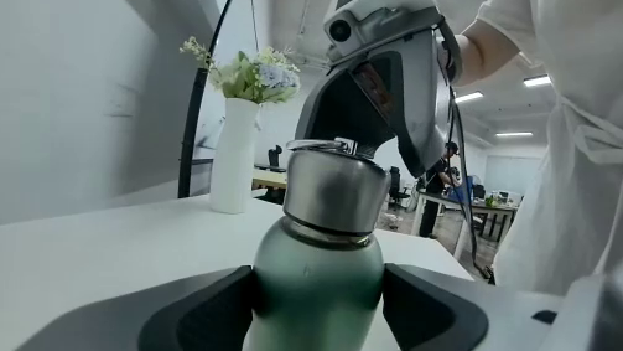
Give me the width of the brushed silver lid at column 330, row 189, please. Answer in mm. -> 52
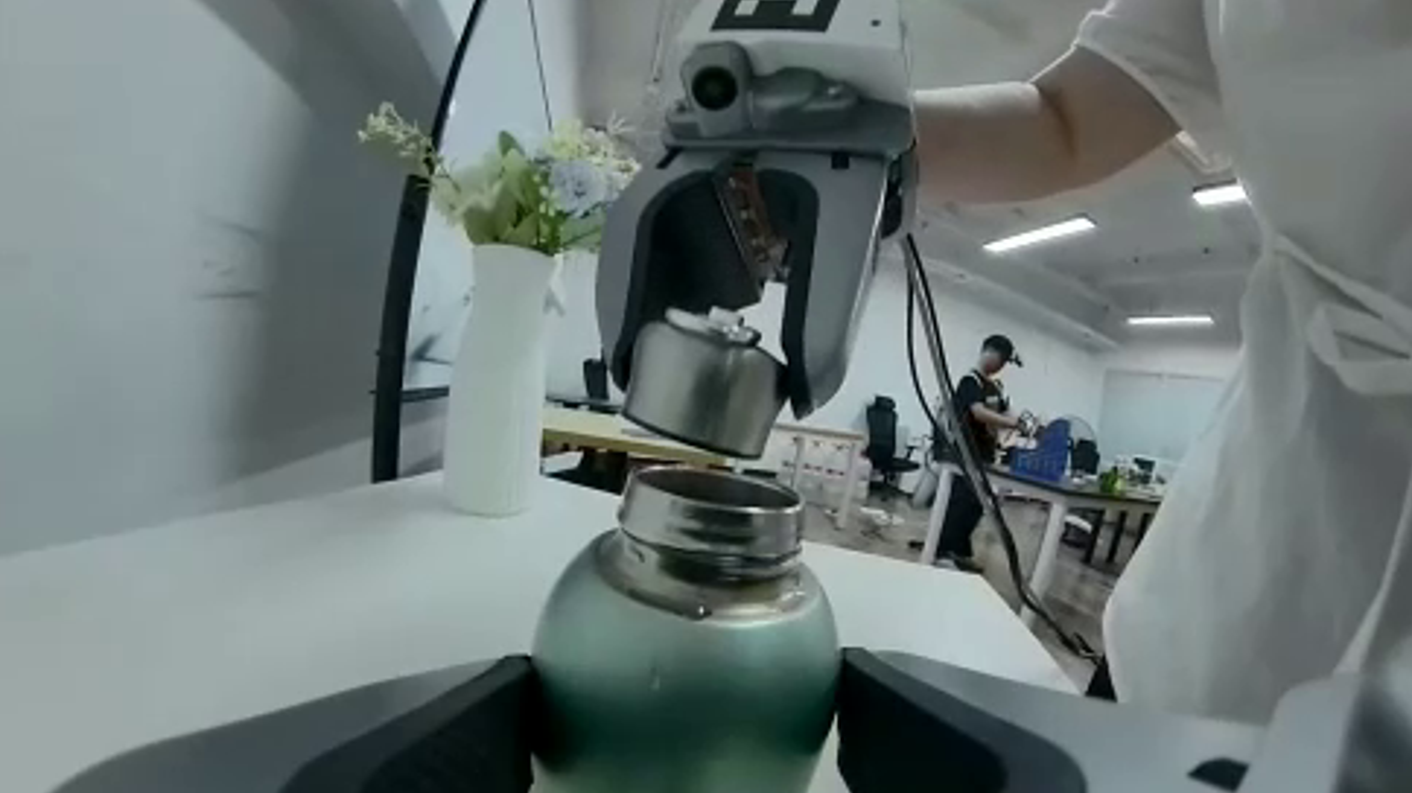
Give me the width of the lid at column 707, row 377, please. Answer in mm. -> 44
